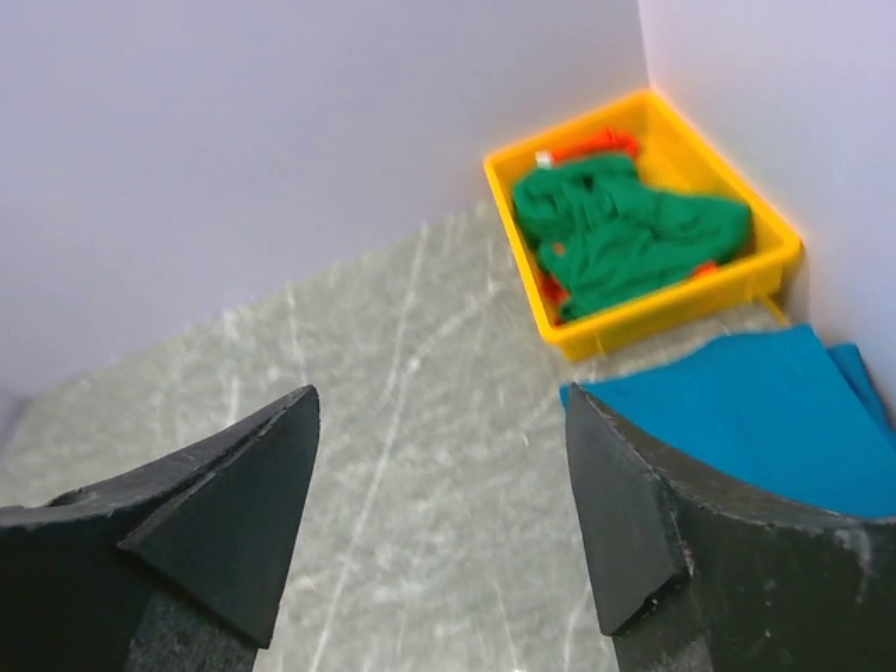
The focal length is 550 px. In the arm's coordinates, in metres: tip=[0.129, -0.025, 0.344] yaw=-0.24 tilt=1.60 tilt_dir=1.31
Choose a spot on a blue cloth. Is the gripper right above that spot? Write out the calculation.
Blue cloth: at (781, 412)
Going straight down, the gripper lands at: (638, 663)
Gap right in the picture ≈ 0.150 m
Gap up in the picture ≈ 0.163 m
Picture right, in the arm's axes = (cos(yaw), sin(yaw)) = (cos(-0.24), sin(-0.24)) = (0.971, -0.238)
Picture up, in the arm's axes = (-sin(yaw), cos(yaw)) = (0.238, 0.971)
Move = gap right · picture right + gap up · picture up = 0.150 · (0.971, -0.238) + 0.163 · (0.238, 0.971) = (0.184, 0.123) m
New position = tip + move = (0.129, -0.025) + (0.184, 0.123) = (0.313, 0.098) m
Distance to move = √(0.184² + 0.123²) = 0.221 m
Lined up (within 0.02 m)? 0.221 ≥ 0.02, so no
